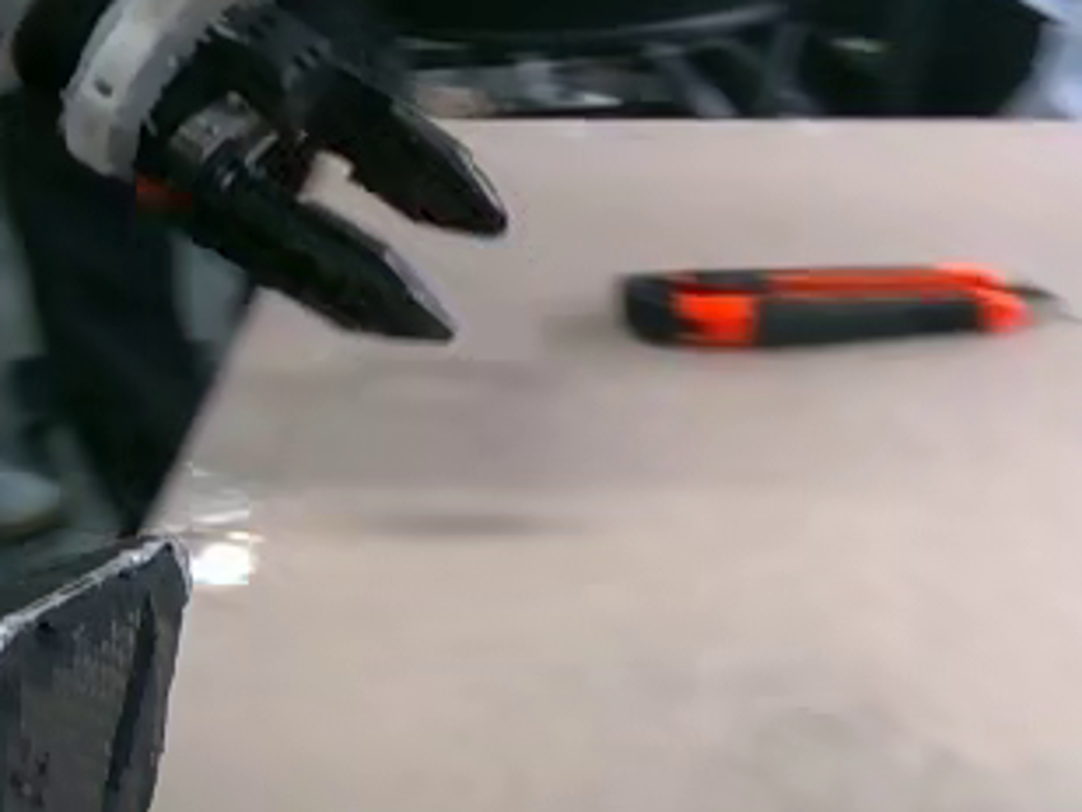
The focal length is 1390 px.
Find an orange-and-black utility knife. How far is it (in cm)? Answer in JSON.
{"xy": [807, 302], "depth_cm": 45.3}
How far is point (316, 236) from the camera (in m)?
0.369
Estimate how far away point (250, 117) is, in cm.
36.8
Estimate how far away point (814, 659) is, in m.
0.330
